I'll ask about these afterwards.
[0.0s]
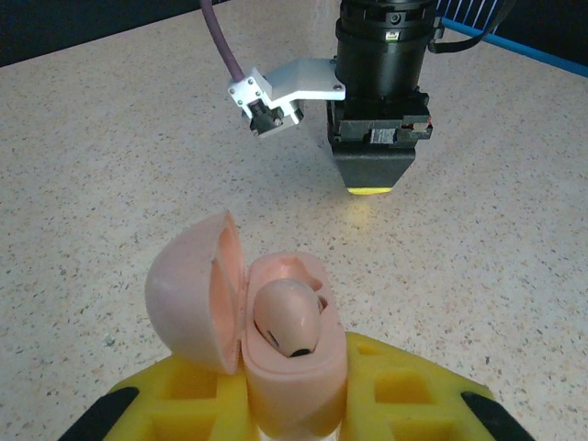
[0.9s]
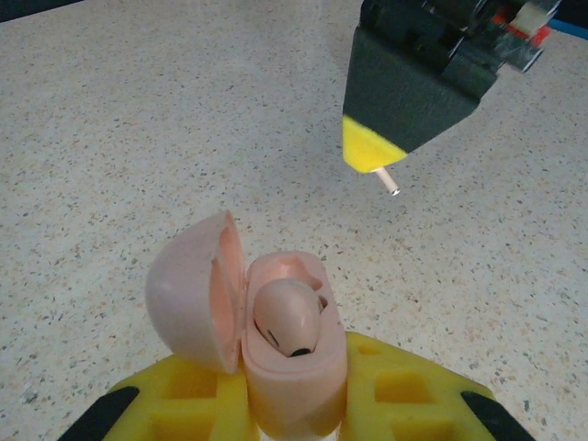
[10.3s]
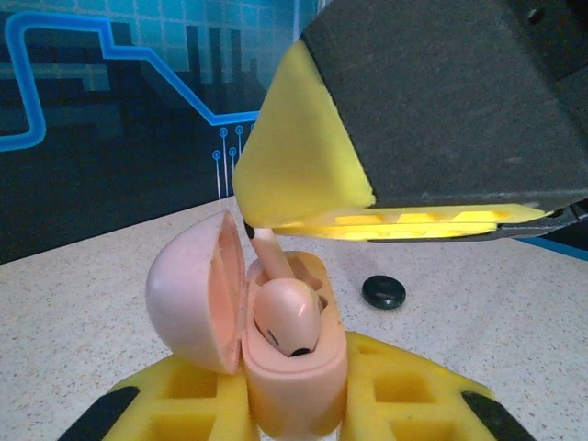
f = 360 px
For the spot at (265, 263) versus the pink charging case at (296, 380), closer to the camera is the pink charging case at (296, 380).
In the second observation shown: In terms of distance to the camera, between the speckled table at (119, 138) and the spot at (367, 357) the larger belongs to the speckled table at (119, 138).
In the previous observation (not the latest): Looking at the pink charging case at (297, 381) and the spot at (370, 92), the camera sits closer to the pink charging case at (297, 381).
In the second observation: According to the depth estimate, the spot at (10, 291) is 0.21 meters from the camera.
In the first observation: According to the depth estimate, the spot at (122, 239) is 0.28 meters from the camera.
